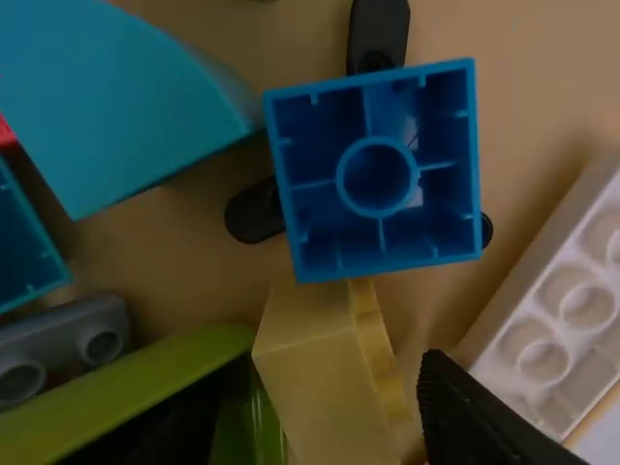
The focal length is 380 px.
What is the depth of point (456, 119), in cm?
6.0
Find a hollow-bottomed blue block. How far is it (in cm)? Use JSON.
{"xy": [375, 149], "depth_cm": 6.6}
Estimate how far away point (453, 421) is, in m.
0.072
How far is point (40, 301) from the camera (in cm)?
10.1
